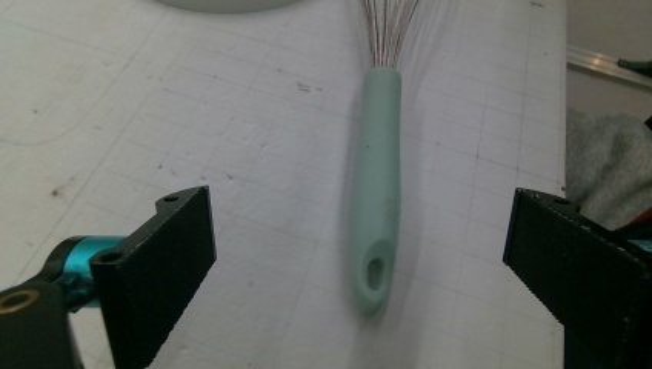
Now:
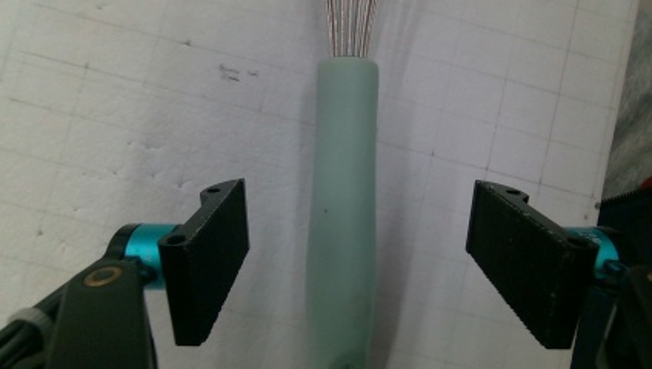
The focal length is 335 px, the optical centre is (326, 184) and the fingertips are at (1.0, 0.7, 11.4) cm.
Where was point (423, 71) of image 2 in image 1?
[430, 96]
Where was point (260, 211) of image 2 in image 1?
[316, 167]
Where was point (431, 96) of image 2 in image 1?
[435, 110]
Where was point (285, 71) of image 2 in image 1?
[340, 89]
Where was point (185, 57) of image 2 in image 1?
[276, 77]
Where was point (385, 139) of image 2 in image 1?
[405, 132]
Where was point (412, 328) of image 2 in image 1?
[428, 262]
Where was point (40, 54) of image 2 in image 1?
[188, 68]
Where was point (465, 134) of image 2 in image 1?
[459, 133]
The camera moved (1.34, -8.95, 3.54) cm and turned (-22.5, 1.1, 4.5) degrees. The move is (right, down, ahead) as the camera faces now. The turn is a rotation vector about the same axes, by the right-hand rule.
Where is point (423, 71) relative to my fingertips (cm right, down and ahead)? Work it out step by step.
In image 1: (430, 96)
Lens distortion: small
With the camera's turn undone = (430, 96) rotated by (22.5, -1.1, -4.5) degrees = (430, -80)
Parallax in y = -80 - 71 = -151 px
Pixels from centre = -80 - 184 = -264 px
Depth = (focal length * move down - pixels from centre * move ahead) / parallax = (335 * (-8.95) - (-264) * 3.54) / (-151) = (-2998.25 - (-934.56)) / (-151) = -2063.69 / (-151) = 13.7 cm
Right of the camera = (x - centre x) * depth / focal length = (423 - 326) * 13.7 / 335 = 4.0 cm
Down from the camera = (y - centre y) * depth / focal length = (71 - 184) * 13.7 / 335 = -4.6 cm
Offset = (right, down, depth) - fingertips = (4.0, -4.6, 13.7) - (1.0, 0.7, 11.4) = (3.0, -5.3, 2.3) cm
If I closed now, would that point be between the fingertips? no
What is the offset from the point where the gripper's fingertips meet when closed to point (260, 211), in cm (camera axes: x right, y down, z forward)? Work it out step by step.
In image 1: (316, 167)
Lens distortion: small
With the camera's turn undone = (316, 167) rotated by (22.5, -1.1, -4.5) degrees = (301, 26)
Parallax in y = 26 - 211 = -185 px
Pixels from centre = 26 - 184 = -158 px
Depth = (focal length * move down - pixels from centre * move ahead) / parallax = (335 * (-8.95) - (-158) * 3.54) / (-185) = (-2998.25 - (-559.32)) / (-185) = -2438.93 / (-185) = 13.2 cm
Right of the camera = (x - centre x) * depth / focal length = (260 - 326) * 13.2 / 335 = -2.6 cm
Down from the camera = (y - centre y) * depth / focal length = (211 - 184) * 13.2 / 335 = 1.1 cm
Offset = (right, down, depth) - fingertips = (-2.6, 1.1, 13.2) - (1.0, 0.7, 11.4) = (-3.6, 0.4, 1.8) cm
If I closed now, would that point be between the fingertips? no
